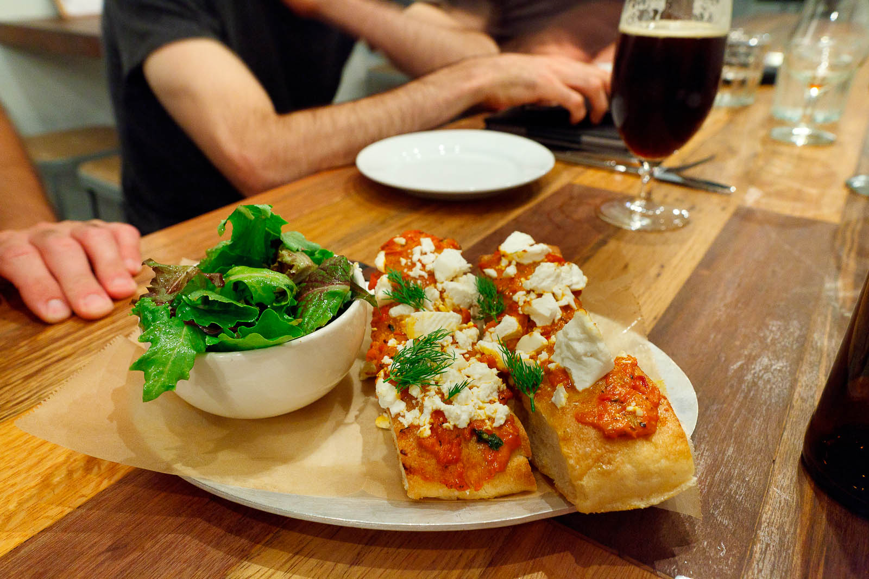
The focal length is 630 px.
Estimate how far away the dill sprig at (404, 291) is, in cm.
32.8
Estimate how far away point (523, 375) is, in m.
0.271
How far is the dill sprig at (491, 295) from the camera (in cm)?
33.7
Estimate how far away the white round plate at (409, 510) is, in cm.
23.6
